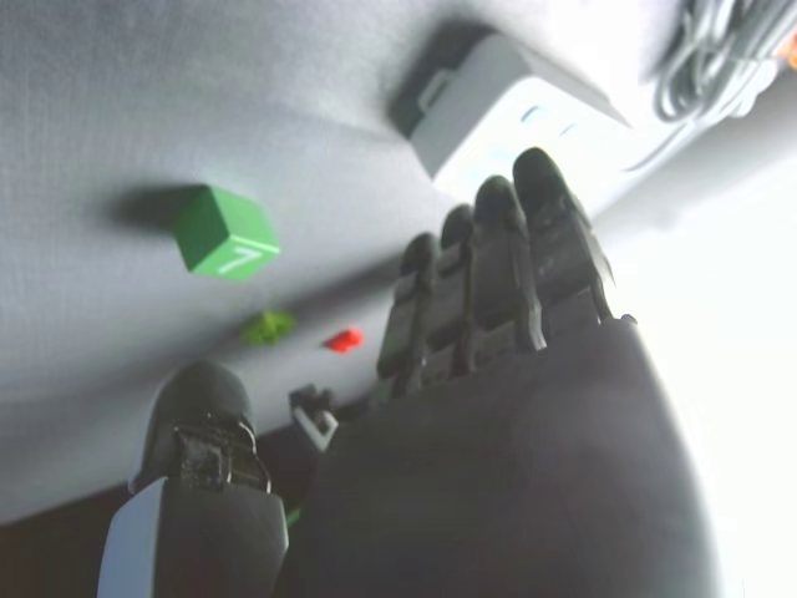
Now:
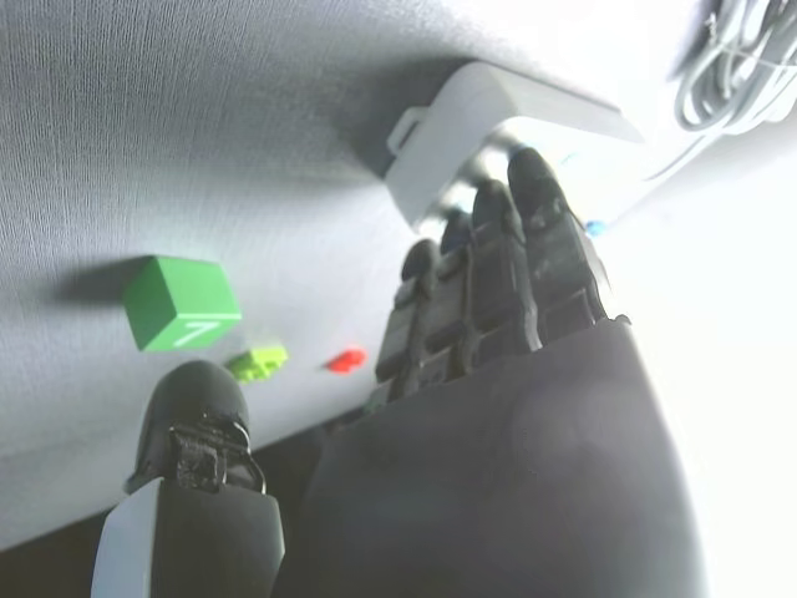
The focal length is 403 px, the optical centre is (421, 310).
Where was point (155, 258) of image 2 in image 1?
[206, 187]
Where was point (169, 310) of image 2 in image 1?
[222, 231]
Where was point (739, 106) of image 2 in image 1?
[708, 99]
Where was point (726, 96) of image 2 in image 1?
[698, 92]
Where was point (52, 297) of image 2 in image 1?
[112, 216]
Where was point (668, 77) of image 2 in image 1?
[649, 72]
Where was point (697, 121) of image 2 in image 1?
[673, 114]
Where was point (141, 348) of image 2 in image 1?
[190, 269]
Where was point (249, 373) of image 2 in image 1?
[260, 337]
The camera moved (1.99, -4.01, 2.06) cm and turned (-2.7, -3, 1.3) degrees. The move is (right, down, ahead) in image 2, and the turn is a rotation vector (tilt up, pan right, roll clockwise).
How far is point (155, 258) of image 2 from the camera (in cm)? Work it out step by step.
Same point in image 1: (206, 187)
Lens distortion: small
Corrected for the turn = (206, 187) rotated by (2.7, 3, -1.3) degrees = (227, 174)
Shift in y = 174 − 258 = -84 px
Pixels from centre = 174 − 310 = -136 px
Depth = (focal length × move down − pixels from centre × move ahead) ÷ shift = (403 × (-4.01) − (-136) × 2.06) ÷ (-84) = (-1616.03 − (-280.16)) ÷ (-84) = -1335.87 ÷ (-84) = 15.9 cm
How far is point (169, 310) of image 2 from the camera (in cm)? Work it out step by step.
Same point in image 1: (222, 231)
Lens distortion: small
Corrected for the turn = (222, 231) rotated by (2.7, 3, -1.3) degrees = (244, 218)
Shift in y = 218 − 310 = -92 px
Pixels from centre = 218 − 310 = -92 px
Depth = (focal length × move down − pixels from centre × move ahead) ÷ shift = (403 × (-4.01) − (-92) × 2.06) ÷ (-92) = (-1616.03 − (-189.52)) ÷ (-92) = -1426.51 ÷ (-92) = 15.5 cm
